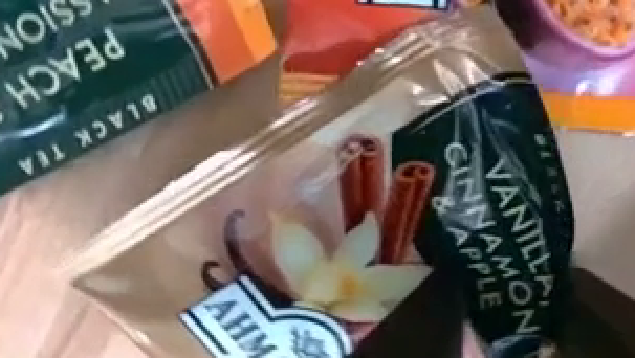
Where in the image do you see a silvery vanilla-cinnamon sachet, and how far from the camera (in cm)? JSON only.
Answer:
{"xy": [330, 271], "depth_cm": 10.2}

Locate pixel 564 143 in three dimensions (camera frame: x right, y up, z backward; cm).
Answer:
(3.5, 0.5, -9.1)

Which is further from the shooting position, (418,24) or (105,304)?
(105,304)

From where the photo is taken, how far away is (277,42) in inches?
3.82

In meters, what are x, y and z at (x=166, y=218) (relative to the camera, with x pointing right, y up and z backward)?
(-0.021, -0.006, -0.106)

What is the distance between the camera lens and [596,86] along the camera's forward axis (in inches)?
3.39

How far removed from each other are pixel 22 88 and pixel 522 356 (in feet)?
0.262

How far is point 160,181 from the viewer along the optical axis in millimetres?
108

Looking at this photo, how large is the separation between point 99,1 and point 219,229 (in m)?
0.035

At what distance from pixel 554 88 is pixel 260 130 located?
0.138 feet

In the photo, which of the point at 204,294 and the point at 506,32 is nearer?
the point at 506,32

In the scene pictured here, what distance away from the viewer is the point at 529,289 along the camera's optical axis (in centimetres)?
9.5

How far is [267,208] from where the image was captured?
3.99 inches

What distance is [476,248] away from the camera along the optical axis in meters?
0.095

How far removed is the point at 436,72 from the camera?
0.090 meters

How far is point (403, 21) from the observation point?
0.294ft
